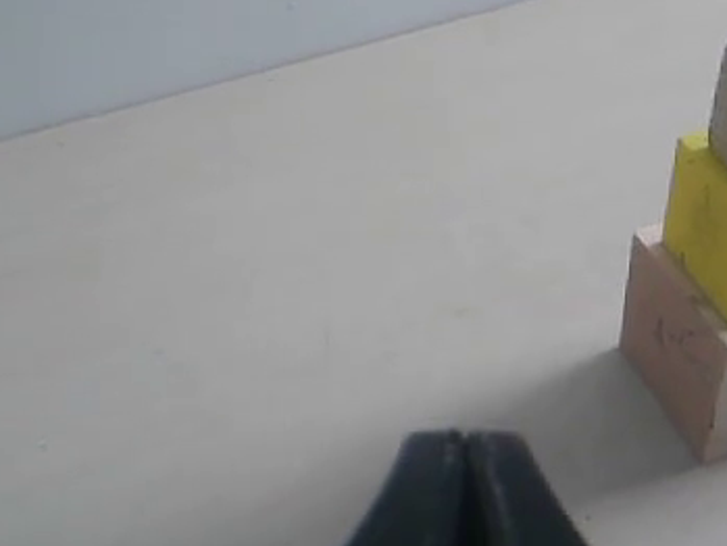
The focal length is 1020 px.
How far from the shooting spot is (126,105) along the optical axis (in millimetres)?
711

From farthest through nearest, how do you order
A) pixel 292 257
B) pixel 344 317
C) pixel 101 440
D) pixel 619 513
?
1. pixel 292 257
2. pixel 344 317
3. pixel 101 440
4. pixel 619 513

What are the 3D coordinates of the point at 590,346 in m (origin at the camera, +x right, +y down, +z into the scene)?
(0.117, 0.038, 0.522)

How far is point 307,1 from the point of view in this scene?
71.0 cm

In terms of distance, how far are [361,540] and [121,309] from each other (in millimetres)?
498

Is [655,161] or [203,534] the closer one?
[203,534]

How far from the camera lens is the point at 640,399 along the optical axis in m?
0.496

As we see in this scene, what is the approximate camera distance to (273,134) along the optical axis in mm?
677

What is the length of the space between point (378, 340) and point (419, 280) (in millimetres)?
48

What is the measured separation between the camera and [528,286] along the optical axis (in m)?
0.558

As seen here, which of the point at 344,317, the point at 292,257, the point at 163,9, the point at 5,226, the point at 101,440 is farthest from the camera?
the point at 163,9

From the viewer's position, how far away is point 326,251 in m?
0.592

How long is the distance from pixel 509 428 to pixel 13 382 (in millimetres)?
251

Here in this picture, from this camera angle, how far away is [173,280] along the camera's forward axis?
585mm

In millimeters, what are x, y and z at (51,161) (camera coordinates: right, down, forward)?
(-196, -71, 672)

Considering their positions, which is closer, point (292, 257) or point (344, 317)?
point (344, 317)

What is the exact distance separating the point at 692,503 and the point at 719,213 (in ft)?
0.444

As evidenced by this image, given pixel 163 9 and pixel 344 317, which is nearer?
pixel 344 317

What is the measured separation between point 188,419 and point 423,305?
135 mm

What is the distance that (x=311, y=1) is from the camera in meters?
0.711

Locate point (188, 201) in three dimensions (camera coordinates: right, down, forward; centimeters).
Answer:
(-10.5, -4.4, 63.5)

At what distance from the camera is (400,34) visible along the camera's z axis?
0.753 metres

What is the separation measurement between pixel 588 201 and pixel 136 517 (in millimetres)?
308
